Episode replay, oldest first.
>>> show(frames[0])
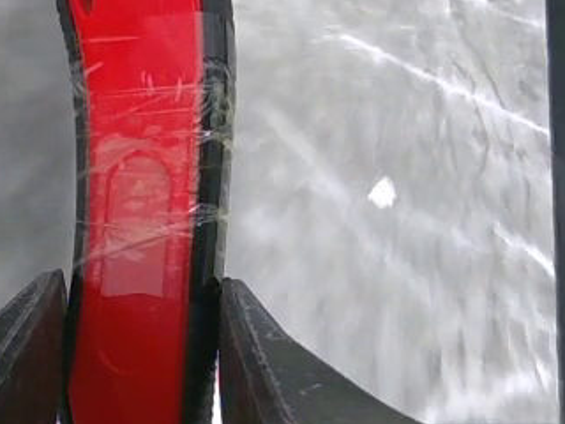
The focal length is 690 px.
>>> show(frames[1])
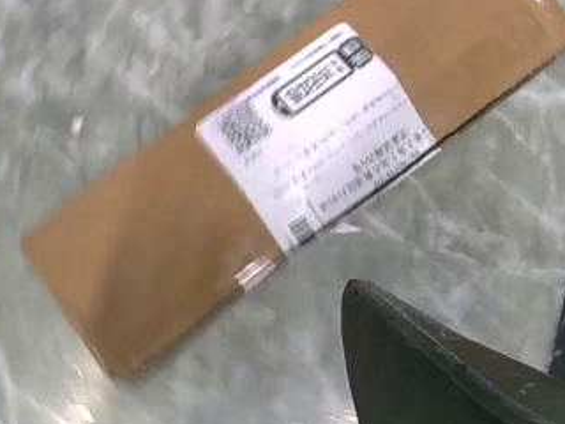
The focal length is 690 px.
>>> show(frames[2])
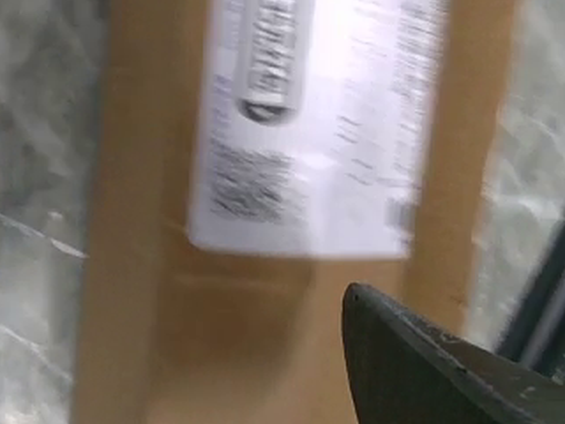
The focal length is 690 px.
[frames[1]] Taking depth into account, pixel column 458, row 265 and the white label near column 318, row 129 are 122 mm apart.
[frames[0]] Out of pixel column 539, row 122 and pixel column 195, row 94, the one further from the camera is pixel column 539, row 122.
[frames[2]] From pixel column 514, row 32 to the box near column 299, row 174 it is 86 mm.
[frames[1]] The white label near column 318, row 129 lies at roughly 274 mm from the camera.
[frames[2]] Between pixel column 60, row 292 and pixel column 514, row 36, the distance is 159 mm.
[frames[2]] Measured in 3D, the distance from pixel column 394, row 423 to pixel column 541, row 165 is 213 mm.
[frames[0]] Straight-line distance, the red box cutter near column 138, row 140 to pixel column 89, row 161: 12 mm.
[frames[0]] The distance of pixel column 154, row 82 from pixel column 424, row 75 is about 145 mm.
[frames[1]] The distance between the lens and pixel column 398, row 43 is 284 mm.
